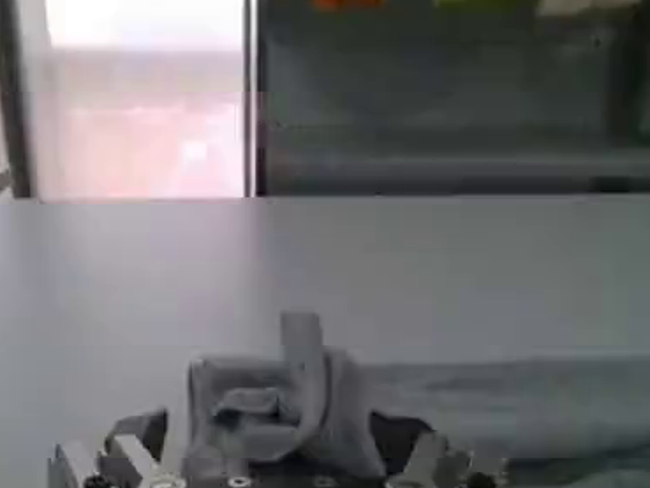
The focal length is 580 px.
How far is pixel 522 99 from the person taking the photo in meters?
1.597

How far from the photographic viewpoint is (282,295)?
394 mm

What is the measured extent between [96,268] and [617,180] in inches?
54.35

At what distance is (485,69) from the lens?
1.557 meters

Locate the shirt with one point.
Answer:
(266, 391)

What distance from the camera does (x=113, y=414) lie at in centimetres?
25.6

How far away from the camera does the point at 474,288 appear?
42.6cm

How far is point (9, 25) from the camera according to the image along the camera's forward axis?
61.29 inches

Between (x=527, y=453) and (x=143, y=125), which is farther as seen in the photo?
(x=143, y=125)

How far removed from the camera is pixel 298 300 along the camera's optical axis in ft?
1.264

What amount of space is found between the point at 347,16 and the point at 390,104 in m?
0.239

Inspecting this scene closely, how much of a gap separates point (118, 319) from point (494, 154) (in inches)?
42.29

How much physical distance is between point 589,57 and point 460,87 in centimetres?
32.3

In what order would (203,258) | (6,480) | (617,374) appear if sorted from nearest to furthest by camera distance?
1. (6,480)
2. (617,374)
3. (203,258)

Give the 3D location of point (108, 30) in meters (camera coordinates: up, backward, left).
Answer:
(0.597, -1.587, 0.606)

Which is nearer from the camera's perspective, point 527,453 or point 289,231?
point 527,453

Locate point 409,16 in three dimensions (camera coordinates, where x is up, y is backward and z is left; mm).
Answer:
(547, -1486, -195)

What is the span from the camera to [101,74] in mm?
1620
